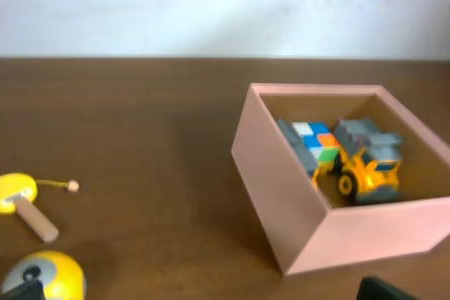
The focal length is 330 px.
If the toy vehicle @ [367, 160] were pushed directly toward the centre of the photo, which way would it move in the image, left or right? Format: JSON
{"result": "left"}

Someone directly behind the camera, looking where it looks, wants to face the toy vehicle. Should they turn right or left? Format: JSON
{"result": "right"}

